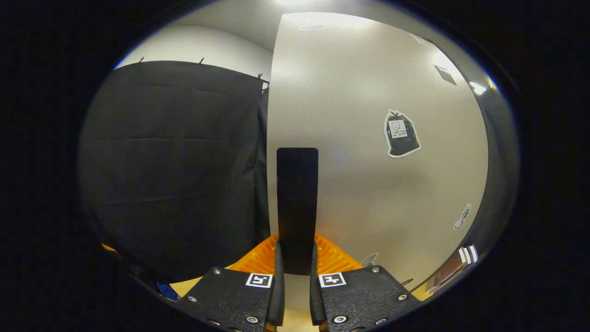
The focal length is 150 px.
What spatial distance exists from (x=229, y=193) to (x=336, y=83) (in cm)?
64.5

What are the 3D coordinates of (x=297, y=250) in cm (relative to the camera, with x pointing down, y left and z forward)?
(8.4, -0.2, 11.8)

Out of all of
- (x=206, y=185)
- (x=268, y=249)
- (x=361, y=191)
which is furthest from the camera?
(x=206, y=185)

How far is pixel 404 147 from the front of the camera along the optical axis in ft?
0.390

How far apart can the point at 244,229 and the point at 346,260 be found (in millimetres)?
671

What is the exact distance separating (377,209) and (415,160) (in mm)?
70

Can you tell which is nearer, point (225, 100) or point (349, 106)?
point (349, 106)

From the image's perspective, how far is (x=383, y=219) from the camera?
12.9 centimetres

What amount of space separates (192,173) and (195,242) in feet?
1.187

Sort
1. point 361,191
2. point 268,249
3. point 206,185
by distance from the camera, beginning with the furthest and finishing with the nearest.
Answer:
point 206,185 > point 361,191 > point 268,249

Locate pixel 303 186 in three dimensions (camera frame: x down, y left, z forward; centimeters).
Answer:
(1.4, -0.6, 11.3)

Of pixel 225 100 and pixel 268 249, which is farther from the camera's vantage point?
pixel 225 100

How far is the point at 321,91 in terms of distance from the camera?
0.438 feet

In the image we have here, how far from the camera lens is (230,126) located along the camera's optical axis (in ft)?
1.967

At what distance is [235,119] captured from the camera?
0.596 m

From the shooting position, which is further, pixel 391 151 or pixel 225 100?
pixel 225 100

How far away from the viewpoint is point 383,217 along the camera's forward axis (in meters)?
0.129

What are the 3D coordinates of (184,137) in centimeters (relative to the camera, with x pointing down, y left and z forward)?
(-16.5, 50.3, 51.5)

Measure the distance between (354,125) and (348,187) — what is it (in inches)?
2.71

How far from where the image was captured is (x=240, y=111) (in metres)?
0.593

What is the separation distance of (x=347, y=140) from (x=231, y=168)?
592mm

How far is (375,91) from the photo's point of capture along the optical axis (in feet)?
0.393

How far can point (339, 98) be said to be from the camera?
0.130 metres
